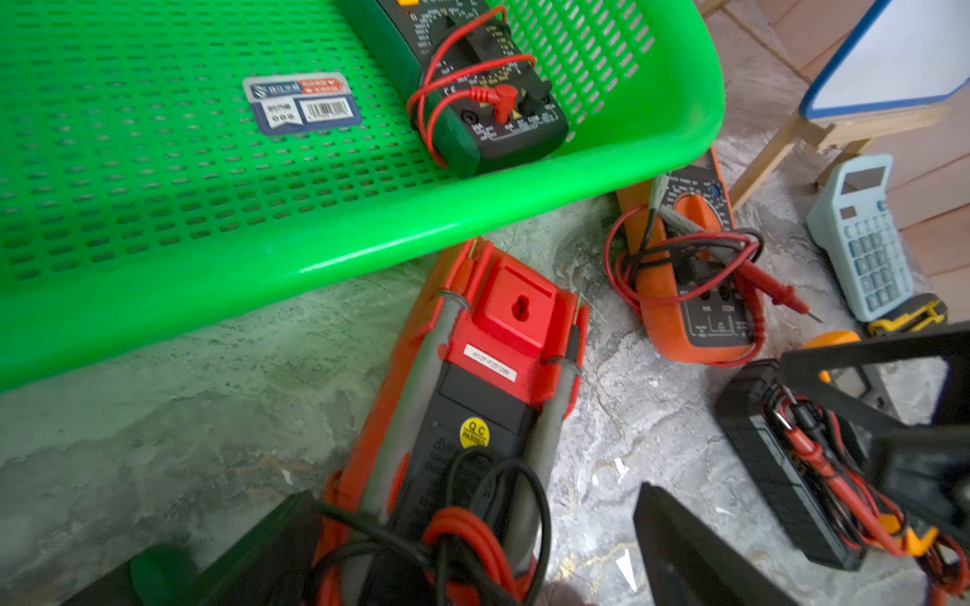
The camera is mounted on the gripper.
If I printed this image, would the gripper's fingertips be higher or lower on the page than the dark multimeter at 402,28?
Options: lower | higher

lower

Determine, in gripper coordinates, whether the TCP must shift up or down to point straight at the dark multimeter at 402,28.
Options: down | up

up

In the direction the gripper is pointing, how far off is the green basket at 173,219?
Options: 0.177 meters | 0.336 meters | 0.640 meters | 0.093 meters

0.093 meters

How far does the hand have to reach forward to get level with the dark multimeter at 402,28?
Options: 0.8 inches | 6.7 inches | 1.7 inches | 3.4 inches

6.7 inches

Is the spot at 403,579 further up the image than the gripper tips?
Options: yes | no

no

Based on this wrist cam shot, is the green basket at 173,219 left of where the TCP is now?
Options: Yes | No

Yes

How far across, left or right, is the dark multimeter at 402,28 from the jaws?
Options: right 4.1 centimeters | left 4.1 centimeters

left 4.1 centimeters

